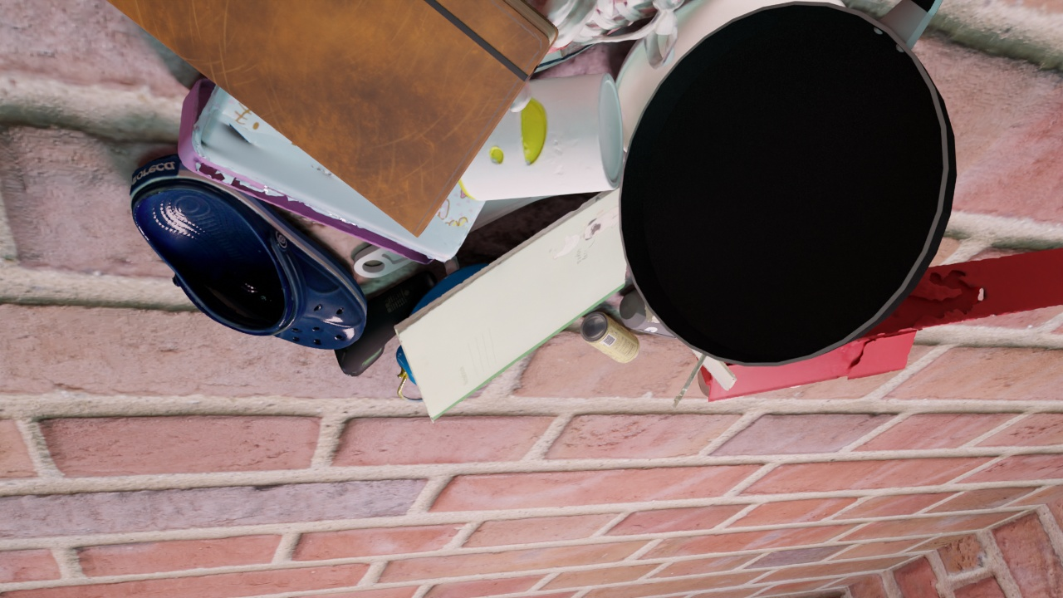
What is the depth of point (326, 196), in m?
0.510
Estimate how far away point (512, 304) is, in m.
0.706
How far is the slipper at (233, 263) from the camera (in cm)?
63.7
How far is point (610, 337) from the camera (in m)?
0.865
